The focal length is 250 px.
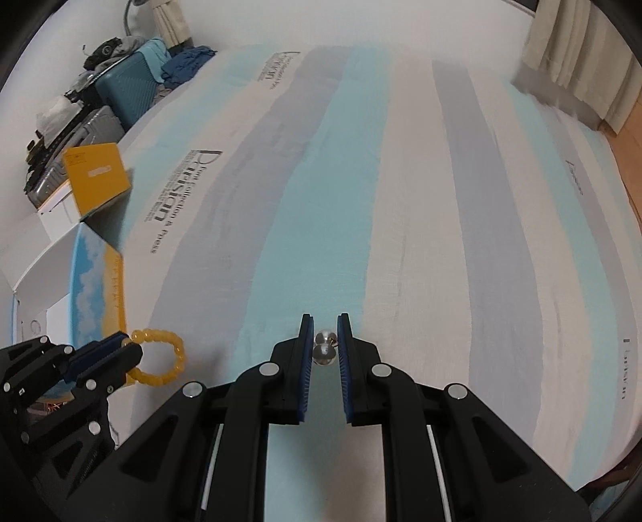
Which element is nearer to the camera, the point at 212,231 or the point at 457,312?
the point at 457,312

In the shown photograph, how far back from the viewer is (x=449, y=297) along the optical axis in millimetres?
299

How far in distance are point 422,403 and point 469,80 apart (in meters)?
0.98

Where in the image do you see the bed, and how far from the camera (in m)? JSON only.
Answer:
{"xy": [421, 200], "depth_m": 0.380}

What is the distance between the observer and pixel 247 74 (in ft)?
2.07

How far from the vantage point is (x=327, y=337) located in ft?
0.39

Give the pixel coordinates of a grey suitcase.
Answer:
[80,133]

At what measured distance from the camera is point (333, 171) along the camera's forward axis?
16.20 inches

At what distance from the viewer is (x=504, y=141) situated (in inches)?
18.55

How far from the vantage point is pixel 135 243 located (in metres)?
0.35

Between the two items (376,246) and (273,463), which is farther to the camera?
(376,246)

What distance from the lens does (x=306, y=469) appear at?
210 mm

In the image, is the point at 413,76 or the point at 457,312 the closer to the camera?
the point at 457,312

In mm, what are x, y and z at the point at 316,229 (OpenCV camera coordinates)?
(-14, -46, 353)

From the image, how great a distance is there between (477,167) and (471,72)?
0.60m

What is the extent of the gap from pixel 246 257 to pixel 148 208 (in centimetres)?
26.7

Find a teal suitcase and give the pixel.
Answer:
(128,92)

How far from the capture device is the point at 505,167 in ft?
1.41

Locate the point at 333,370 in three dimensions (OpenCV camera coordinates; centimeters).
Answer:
(0.8, 12.4, 26.3)

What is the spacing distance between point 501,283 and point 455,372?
15.7cm
